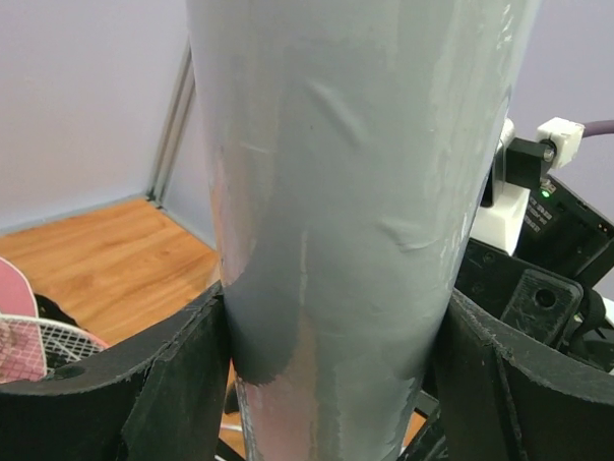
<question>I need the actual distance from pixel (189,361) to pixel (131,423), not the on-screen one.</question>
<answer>26mm</answer>
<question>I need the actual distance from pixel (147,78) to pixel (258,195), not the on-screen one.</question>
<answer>813mm</answer>
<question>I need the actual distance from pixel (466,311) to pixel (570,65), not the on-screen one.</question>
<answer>619mm</answer>
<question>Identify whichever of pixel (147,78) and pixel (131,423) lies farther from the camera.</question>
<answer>Pixel (147,78)</answer>
